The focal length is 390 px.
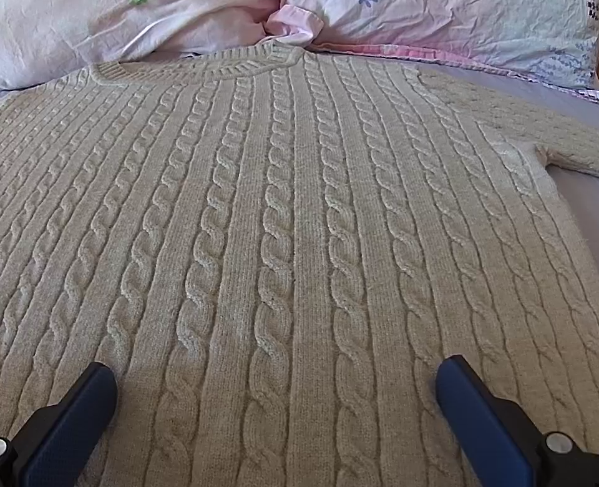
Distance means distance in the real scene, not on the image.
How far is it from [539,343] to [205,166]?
163mm

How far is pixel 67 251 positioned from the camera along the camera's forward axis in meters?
0.14

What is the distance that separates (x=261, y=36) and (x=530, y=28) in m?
0.30

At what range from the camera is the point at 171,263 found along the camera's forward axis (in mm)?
136

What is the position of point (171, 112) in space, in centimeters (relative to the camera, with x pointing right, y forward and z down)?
(-8.1, 22.7, -8.5)

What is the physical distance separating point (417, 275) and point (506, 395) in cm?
5.4

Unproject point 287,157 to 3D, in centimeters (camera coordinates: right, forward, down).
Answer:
(-0.6, 18.6, -4.3)

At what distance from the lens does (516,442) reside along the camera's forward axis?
0.06 m

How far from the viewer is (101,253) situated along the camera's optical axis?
0.14 metres

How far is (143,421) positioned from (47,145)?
0.20 m

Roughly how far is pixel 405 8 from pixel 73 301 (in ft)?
1.30

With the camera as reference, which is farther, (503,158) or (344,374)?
(503,158)

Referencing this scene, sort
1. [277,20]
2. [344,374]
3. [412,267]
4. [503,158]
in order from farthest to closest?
[277,20] → [503,158] → [412,267] → [344,374]

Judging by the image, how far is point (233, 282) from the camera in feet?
0.43

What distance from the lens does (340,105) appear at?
23.0 centimetres

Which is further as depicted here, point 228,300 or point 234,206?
point 234,206

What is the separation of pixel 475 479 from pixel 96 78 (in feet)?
1.22

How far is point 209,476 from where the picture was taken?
3.28 inches

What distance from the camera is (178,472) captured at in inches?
3.28

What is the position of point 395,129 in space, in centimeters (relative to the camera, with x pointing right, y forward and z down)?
(5.6, 21.2, -6.6)

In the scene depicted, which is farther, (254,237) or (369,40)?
(369,40)

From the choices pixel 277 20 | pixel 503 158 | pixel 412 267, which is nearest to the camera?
pixel 412 267

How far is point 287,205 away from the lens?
0.16 metres
